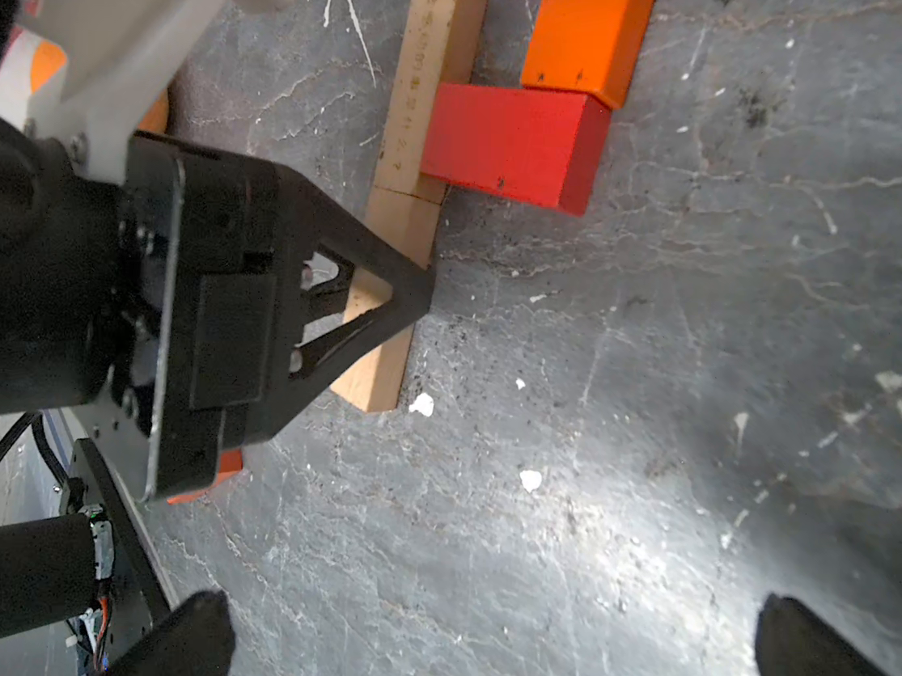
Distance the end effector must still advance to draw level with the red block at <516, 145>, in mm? 101 mm
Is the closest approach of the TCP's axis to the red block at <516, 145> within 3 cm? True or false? false
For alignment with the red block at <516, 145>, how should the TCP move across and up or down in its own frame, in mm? 3 mm to the right, 57 mm up
